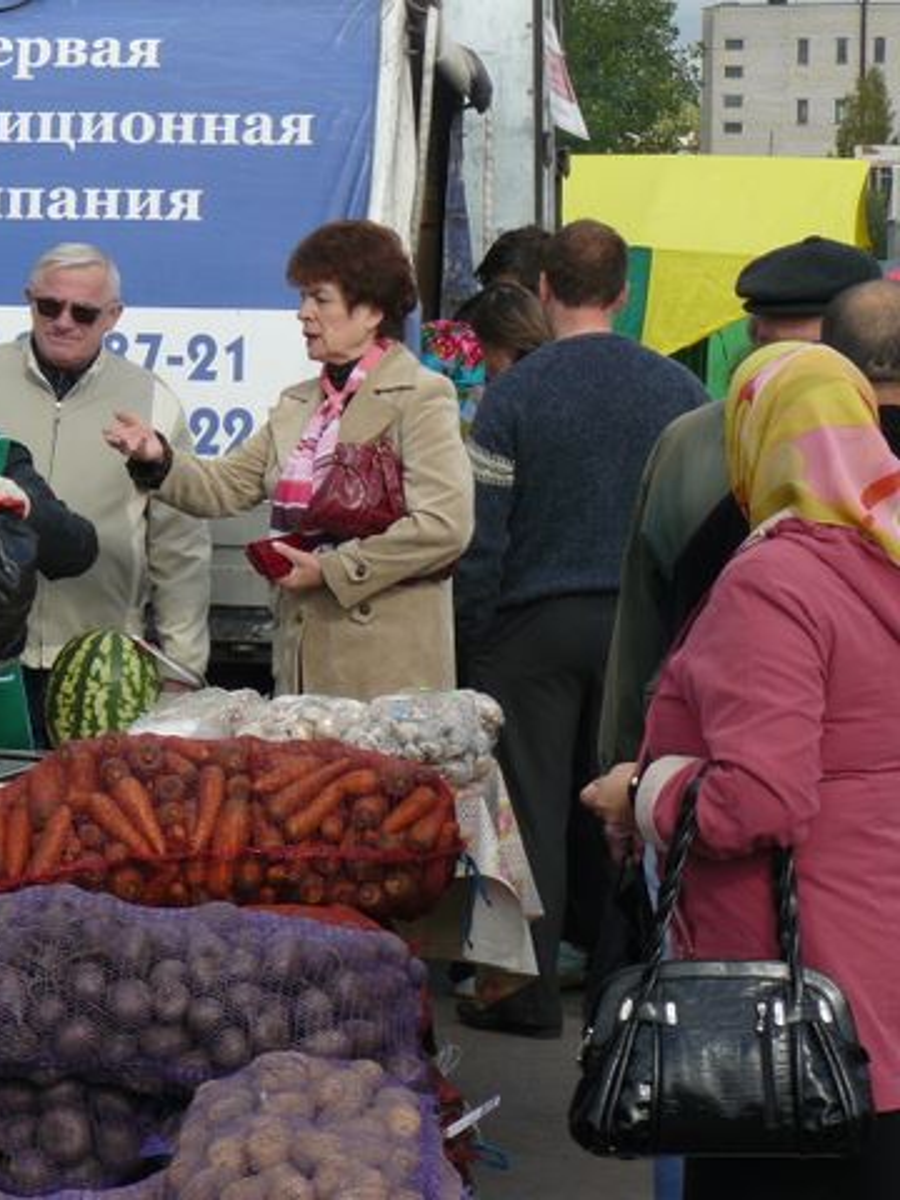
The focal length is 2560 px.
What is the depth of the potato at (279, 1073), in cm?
374.4
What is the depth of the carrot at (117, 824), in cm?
471.9
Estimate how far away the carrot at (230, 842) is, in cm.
470.3
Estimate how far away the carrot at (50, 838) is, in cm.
473.0
